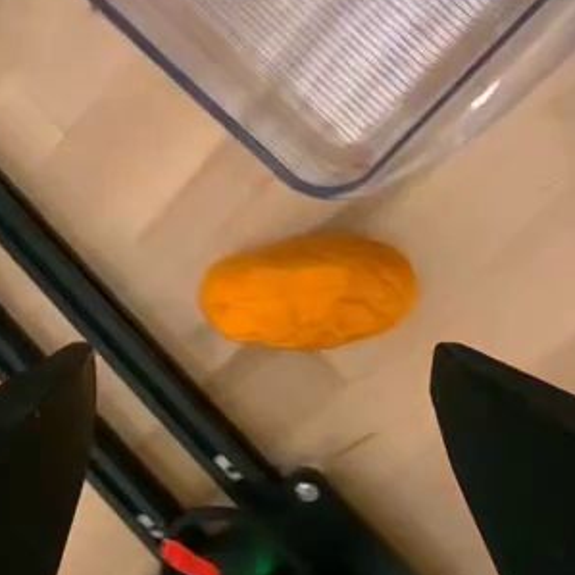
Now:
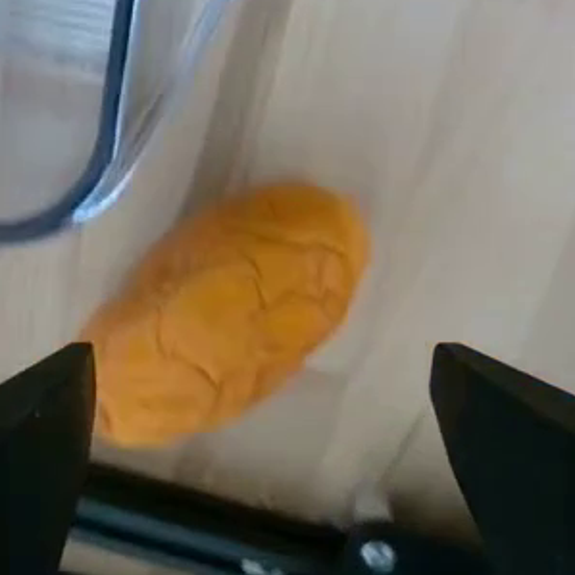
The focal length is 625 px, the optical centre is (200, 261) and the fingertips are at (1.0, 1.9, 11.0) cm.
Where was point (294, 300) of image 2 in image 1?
[363, 306]
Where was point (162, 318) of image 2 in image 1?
[293, 274]
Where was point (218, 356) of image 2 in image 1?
[310, 310]
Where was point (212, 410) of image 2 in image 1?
[286, 338]
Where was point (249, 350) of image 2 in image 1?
[324, 319]
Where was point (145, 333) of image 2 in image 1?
[278, 276]
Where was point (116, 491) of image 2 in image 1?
[168, 366]
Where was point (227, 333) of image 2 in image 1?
[321, 302]
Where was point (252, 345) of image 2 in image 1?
[330, 316]
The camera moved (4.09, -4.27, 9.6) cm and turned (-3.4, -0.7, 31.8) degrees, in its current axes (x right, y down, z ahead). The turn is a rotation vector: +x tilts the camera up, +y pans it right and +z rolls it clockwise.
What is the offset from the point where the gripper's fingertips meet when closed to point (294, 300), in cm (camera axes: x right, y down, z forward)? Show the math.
Same point in image 1: (363, 306)
Lens distortion: small
With the camera's turn undone = (363, 306) rotated by (3.4, 0.7, -31.8) degrees = (360, 176)
Disparity in y = 176 − 300 = -124 px
Pixels from centre = 176 − 261 = -85 px
Depth = (focal length × move down − pixels from centre × move ahead) ÷ disparity = (625 × (-4.27) − (-85) × 9.6) ÷ (-124) = (-2668.75 − (-816)) ÷ (-124) = -1852.75 ÷ (-124) = 14.9 cm
Right of the camera = (x − centre x) × depth ÷ focal length = (294 − 200) × 14.9 ÷ 625 = 2.2 cm
Down from the camera = (y − centre y) × depth ÷ focal length = (300 − 261) × 14.9 ÷ 625 = 0.9 cm
From the fingertips = (right, down, depth) − fingertips = (2.2, 0.9, 14.9) − (1.0, 1.9, 11.0) = (1.2, -1.0, 3.9) cm
Between the fingers? no
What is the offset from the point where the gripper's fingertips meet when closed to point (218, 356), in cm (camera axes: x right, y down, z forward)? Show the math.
Same point in image 1: (310, 310)
Lens distortion: small
With the camera's turn undone = (310, 310) rotated by (3.4, 0.7, -31.8) degrees = (317, 207)
Disparity in y = 207 − 356 = -149 px
Pixels from centre = 207 − 261 = -54 px
Depth = (focal length × move down − pixels from centre × move ahead) ÷ disparity = (625 × (-4.27) − (-54) × 9.6) ÷ (-149) = (-2668.75 − (-518.4)) ÷ (-149) = -2150.35 ÷ (-149) = 14.4 cm
Right of the camera = (x − centre x) × depth ÷ focal length = (218 − 200) × 14.4 ÷ 625 = 0.4 cm
Down from the camera = (y − centre y) × depth ÷ focal length = (356 − 261) × 14.4 ÷ 625 = 2.2 cm
From the fingertips = (right, down, depth) − fingertips = (0.4, 2.2, 14.4) − (1.0, 1.9, 11.0) = (-0.6, 0.3, 3.4) cm
Between the fingers? no
